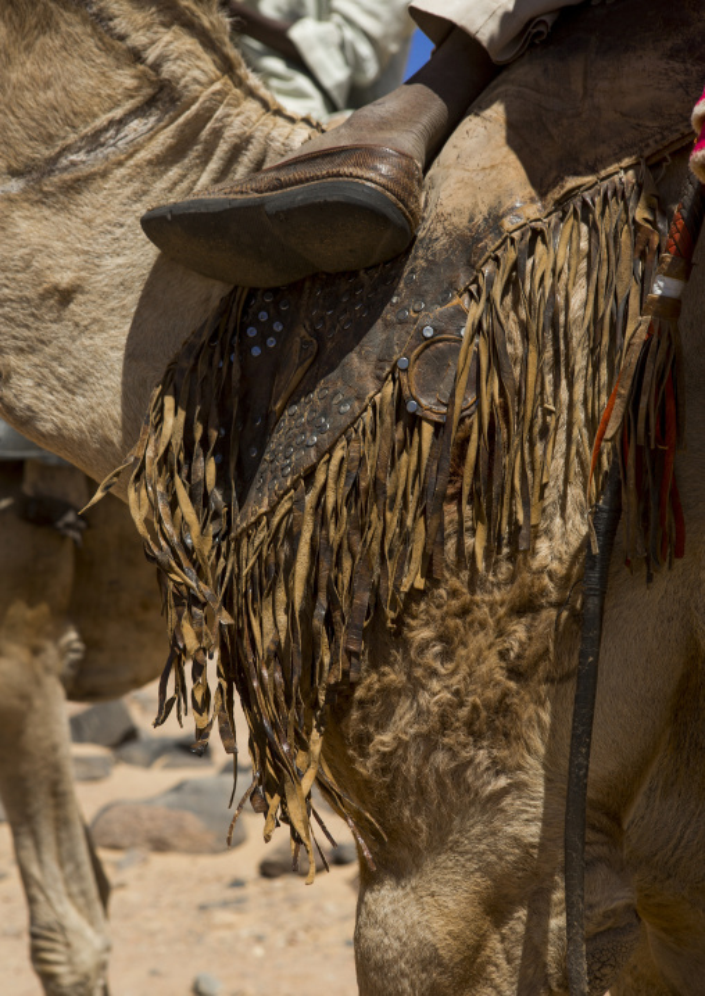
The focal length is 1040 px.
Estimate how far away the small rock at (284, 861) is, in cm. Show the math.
Edges: (258, 865), (321, 861)
Physical size: about 29.0 cm
Apparent size = sqrt((321 - 258)^2 + (865 - 861)^2) = 63 px
Distance from the camera = focal length * physical size / apparent size = 1040 * 29.0 / 63 = 478.7 cm
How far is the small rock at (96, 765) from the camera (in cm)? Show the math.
Edges: (71, 760), (115, 760)
Physical size: about 27.4 cm
Apparent size = 115 - 71 = 44 px
Distance from the camera = focal length * physical size / apparent size = 1040 * 27.4 / 44 = 647.6 cm
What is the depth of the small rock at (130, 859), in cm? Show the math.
Edges: (114, 865), (148, 852)
Physical size: about 17.7 cm
Apparent size = sqrt((148 - 114)^2 + (865 - 852)^2) = 36 px
Distance from the camera = focal length * physical size / apparent size = 1040 * 17.7 / 36 = 511.3 cm
